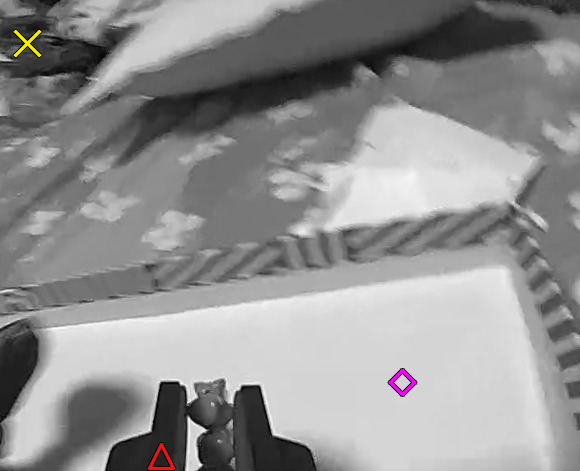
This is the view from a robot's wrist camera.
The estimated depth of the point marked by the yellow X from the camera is 798 mm.
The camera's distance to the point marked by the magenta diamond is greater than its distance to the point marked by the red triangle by 114 mm.
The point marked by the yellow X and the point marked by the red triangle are 937 mm apart.
